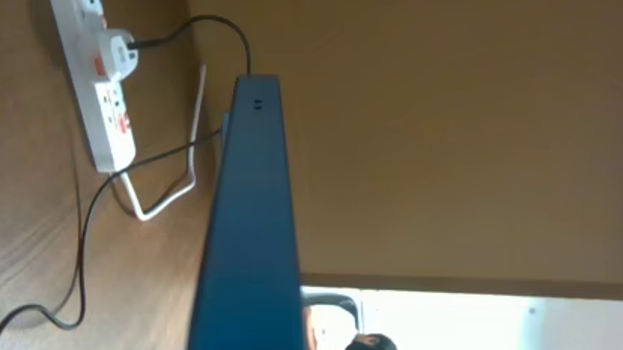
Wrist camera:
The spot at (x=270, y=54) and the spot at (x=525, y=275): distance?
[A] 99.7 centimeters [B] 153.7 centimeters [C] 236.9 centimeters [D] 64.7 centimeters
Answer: [D] 64.7 centimeters
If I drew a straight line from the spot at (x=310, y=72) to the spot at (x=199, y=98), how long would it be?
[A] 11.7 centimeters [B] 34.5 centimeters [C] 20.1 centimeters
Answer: [C] 20.1 centimeters
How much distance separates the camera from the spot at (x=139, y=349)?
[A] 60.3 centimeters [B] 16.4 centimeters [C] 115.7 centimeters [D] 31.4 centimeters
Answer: [A] 60.3 centimeters
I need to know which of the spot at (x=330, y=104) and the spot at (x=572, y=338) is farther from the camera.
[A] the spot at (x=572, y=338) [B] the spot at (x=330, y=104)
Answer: [A] the spot at (x=572, y=338)
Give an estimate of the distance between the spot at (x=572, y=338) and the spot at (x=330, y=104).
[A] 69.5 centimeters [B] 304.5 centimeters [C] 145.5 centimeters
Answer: [B] 304.5 centimeters
